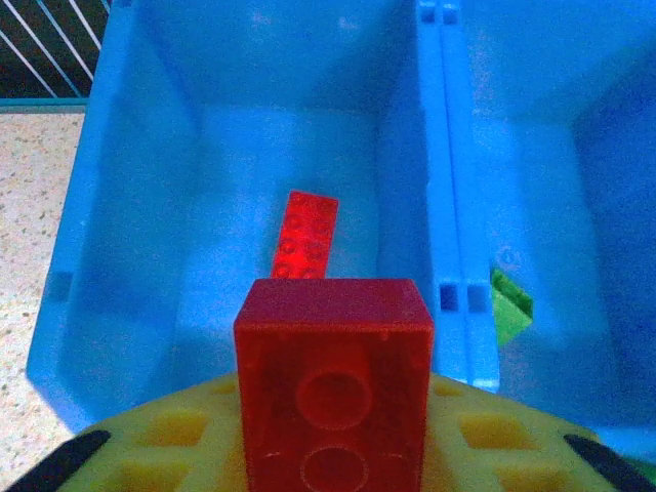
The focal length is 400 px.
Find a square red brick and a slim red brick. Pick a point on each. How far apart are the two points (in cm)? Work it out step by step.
Square red brick: at (330, 350), depth ~ 5.9 cm
Slim red brick: at (304, 236), depth ~ 23.9 cm
Gap across the image ~ 2.5 cm
Depth gap = 23.9 - 5.9 = 18.0 cm
Total distance = sqrt(gap across the image**2 + depth gap**2) = sqrt(2.5**2 + 18.0**2) = 18.2 cm
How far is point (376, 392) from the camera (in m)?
0.061
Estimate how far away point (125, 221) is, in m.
0.181
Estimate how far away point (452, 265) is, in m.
0.151
